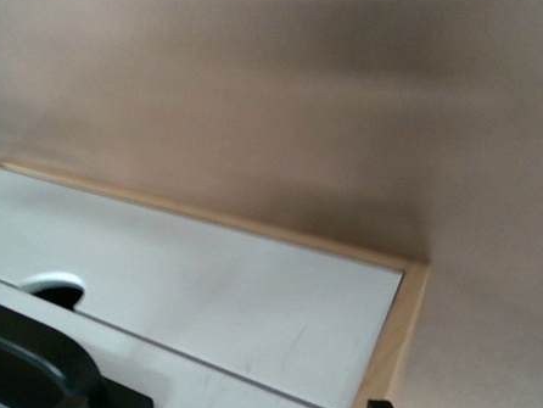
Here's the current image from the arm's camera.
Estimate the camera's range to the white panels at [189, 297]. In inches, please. The white panels at [189, 297] sits 9.6 inches from the camera.
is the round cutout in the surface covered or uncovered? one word Uncovered
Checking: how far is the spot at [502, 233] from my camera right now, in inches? In this image, the depth of the spot at [502, 233] is roughly 9.1 inches.
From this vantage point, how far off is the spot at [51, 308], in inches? The range from the camera to the spot at [51, 308] is 9.4 inches.
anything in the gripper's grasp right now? No, it doesn't appear to be holding anything.
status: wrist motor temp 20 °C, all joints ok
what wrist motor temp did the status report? The wrist motor temp was reported as 20 °C.
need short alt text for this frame A tilted view of a white surface with wood edging beside a plain brownish wall, with a black part in the lower left corner.
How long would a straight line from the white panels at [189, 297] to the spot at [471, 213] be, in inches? The estimated distance from the spot at [471, 213] to the white panels at [189, 297] is 5.9 inches.
